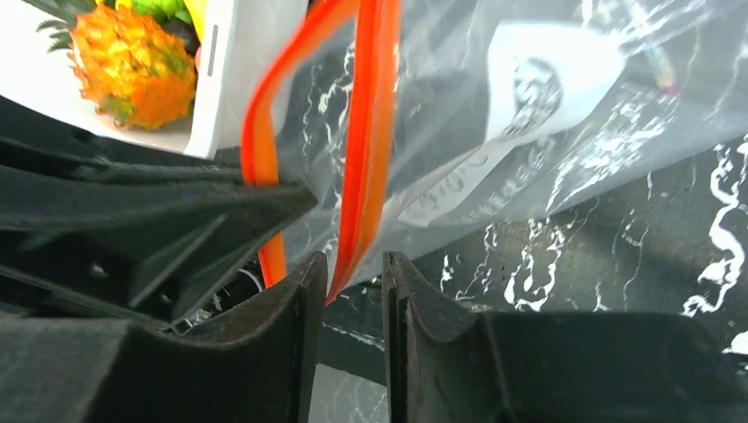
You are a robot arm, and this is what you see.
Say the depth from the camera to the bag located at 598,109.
31.0 cm

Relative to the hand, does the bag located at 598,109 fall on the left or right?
Right

